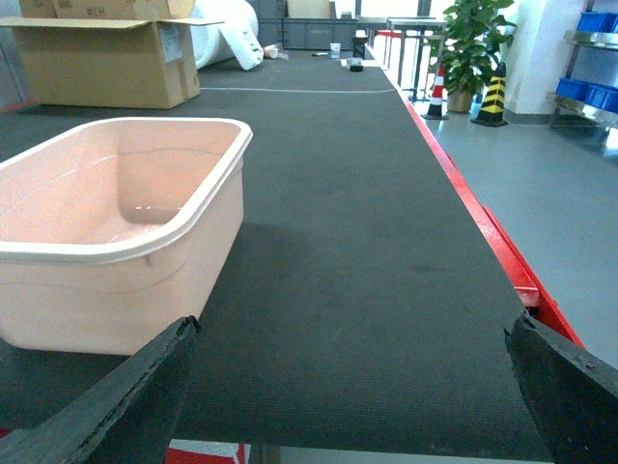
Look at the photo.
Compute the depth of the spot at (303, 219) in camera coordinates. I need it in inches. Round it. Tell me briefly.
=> The depth of the spot at (303, 219) is 24 inches.
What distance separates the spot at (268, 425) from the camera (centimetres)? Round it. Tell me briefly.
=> Looking through the camera, the spot at (268, 425) is about 34 centimetres away.
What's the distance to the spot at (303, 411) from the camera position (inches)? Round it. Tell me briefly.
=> The z-distance from the camera to the spot at (303, 411) is 13 inches.
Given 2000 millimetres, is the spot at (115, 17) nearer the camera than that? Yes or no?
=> yes
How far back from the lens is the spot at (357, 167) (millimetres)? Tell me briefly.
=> The estimated depth of the spot at (357, 167) from the camera is 809 millimetres.
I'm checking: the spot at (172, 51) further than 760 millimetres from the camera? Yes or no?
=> yes
